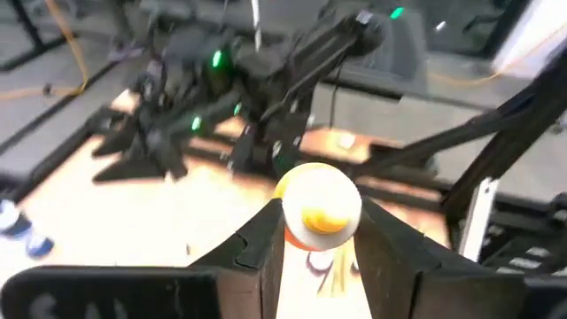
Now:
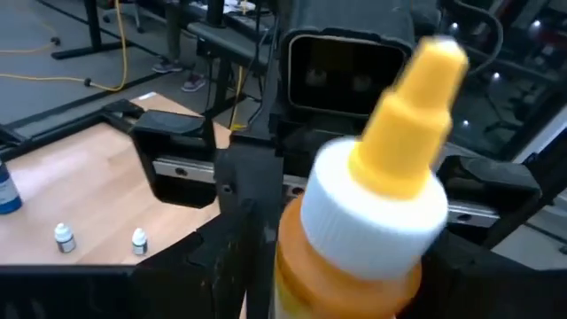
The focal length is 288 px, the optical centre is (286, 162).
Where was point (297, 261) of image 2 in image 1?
moved
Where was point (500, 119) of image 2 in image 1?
[478, 13]
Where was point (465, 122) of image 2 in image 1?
[443, 24]
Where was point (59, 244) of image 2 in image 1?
hidden
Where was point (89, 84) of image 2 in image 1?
[50, 93]
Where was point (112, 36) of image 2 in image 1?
[51, 30]
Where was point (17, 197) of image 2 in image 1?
[45, 239]
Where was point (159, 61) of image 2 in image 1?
[114, 48]
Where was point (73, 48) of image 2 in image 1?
[15, 54]
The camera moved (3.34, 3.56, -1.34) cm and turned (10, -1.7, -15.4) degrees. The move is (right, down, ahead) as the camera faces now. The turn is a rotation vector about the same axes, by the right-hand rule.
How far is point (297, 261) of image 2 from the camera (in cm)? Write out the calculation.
Same point in image 1: it moved, so can't triangulate
Depth by eye ≈ 6.7 cm
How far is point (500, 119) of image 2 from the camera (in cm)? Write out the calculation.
Same point in image 1: (478, 13)
Lens distortion: small
With the camera's turn undone = (478, 13) rotated by (-10, 1.7, 15.4) degrees = (505, 123)
Disparity in x = 505 − 500 = 5 px, too small to triangulate
Depth by eye ≈ 275.5 cm
